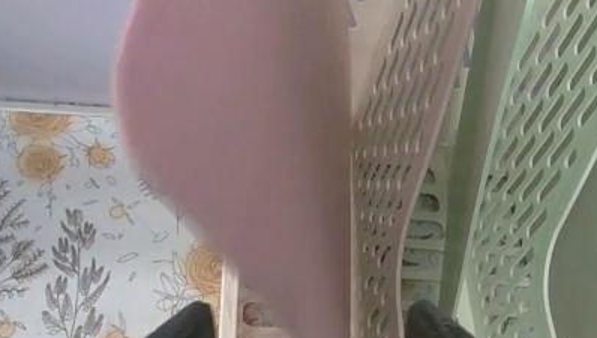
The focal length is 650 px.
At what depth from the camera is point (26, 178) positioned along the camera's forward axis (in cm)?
42.7

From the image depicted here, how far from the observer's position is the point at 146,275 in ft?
1.303

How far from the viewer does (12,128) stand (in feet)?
1.475

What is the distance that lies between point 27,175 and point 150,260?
0.103 metres

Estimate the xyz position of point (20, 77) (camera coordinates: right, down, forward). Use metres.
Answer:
(-0.211, -0.068, 0.503)

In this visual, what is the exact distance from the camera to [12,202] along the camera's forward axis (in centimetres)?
41.4

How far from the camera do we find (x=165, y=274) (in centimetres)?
40.0

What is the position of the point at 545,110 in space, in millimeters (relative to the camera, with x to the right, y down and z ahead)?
(134, -31, 354)

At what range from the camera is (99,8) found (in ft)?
1.505

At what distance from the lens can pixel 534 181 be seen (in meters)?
0.355

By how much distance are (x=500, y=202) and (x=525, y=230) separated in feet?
0.124

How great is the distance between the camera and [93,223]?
41.4 cm

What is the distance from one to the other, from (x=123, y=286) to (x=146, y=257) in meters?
0.024

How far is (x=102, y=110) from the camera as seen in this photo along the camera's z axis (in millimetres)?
480

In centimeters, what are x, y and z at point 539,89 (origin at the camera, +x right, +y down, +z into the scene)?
(13.3, -4.3, 36.2)
